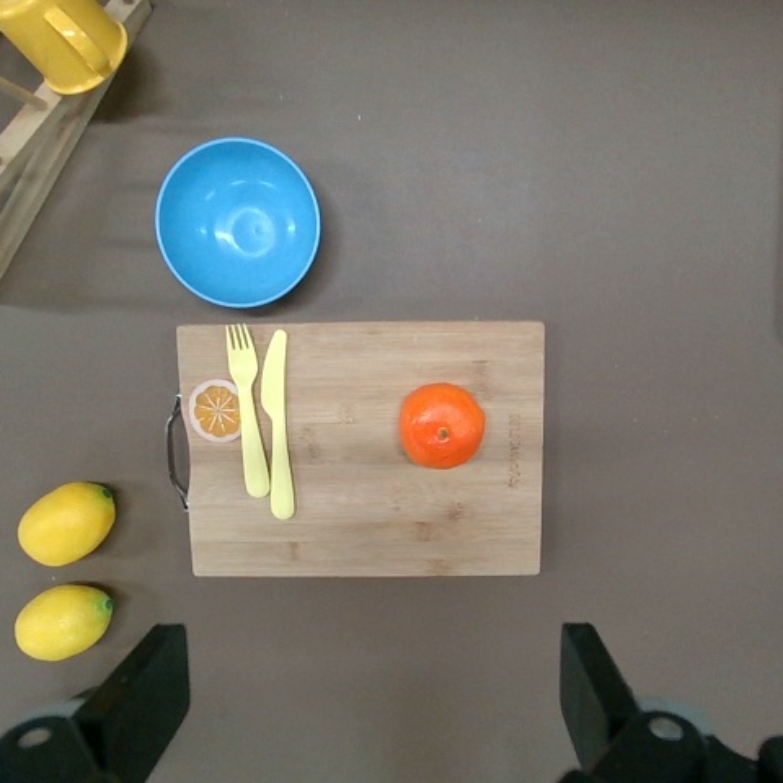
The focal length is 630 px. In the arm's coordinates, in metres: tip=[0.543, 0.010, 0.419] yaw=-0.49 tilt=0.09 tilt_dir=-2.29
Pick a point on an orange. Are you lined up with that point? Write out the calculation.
Orange: pixel (441, 416)
Where the gripper would land: (413, 393)
Error right in the image ≈ 0.023 m
Error up in the image ≈ -0.015 m
Image right, in the arm's axes = (cos(yaw), sin(yaw)) = (cos(-0.49), sin(-0.49)) = (0.882, -0.471)
Image up, in the arm's axes = (-sin(yaw), cos(yaw)) = (0.471, 0.882)
Move = error right * image right + error up * image up = 0.023 * (0.882, -0.471) + (-0.015) * (0.471, 0.882) = (0.013, -0.024) m
Target = tip + move = (0.543, 0.010) + (0.013, -0.024) = (0.556, -0.014) m
Distance to move = sqrt(0.013^2 + (-0.024)^2) = 0.027 m
Lined up (within 0.02 m)? 0.027 >= 0.02, so no
